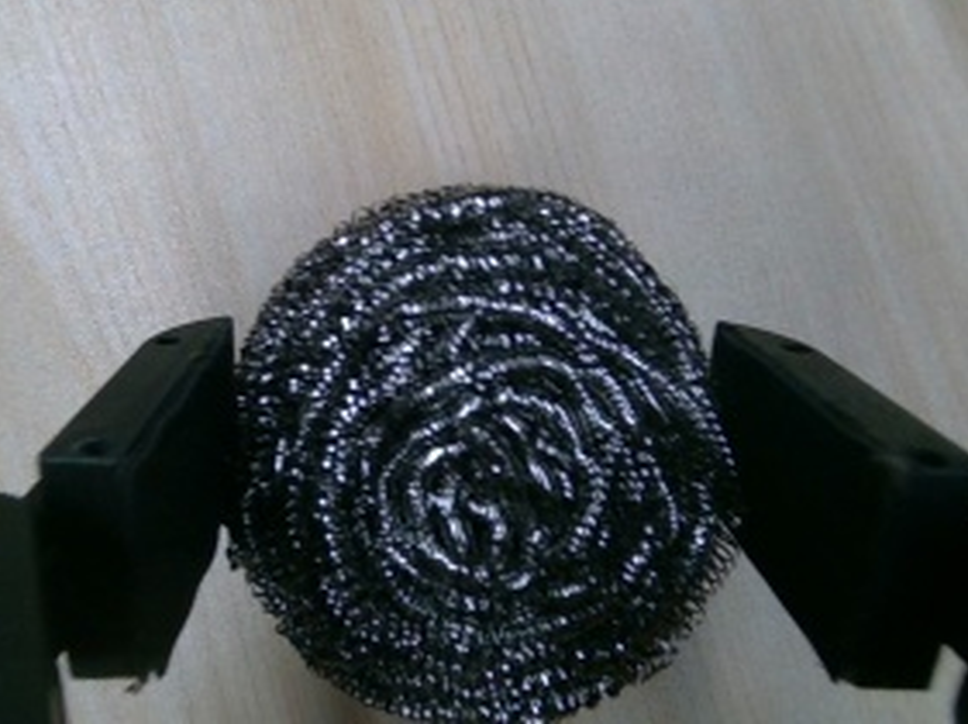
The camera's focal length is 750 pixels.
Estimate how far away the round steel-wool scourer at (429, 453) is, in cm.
7.4
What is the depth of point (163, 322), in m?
0.116
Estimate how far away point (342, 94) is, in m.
0.116
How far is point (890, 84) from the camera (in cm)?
11.4
